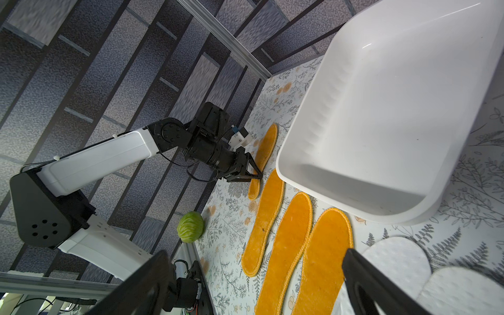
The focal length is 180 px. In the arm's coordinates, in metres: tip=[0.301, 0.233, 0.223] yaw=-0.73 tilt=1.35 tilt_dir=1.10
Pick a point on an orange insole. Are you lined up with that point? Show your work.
Orange insole: at (291, 237)
Spot straight below the gripper: (395, 302)
Offset right in the picture ≈ -0.127 m
Offset up in the picture ≈ 0.101 m
Picture right, in the arm's axes = (cos(yaw), sin(yaw)) = (cos(-0.73), sin(-0.73)) = (0.745, -0.667)
Picture up, in the arm's axes = (-sin(yaw), cos(yaw)) = (0.667, 0.745)
Move = offset right × picture right + offset up × picture up = -0.127 × (0.745, -0.667) + 0.101 × (0.667, 0.745) = (-0.027, 0.160) m
Goal = tip + move = (0.301, 0.233) + (-0.027, 0.160) = (0.274, 0.393) m
Length of the move = √((-0.027)² + 0.160²) = 0.162 m
Lined up (within 0.02 m)? 0.162 ≥ 0.02, so no
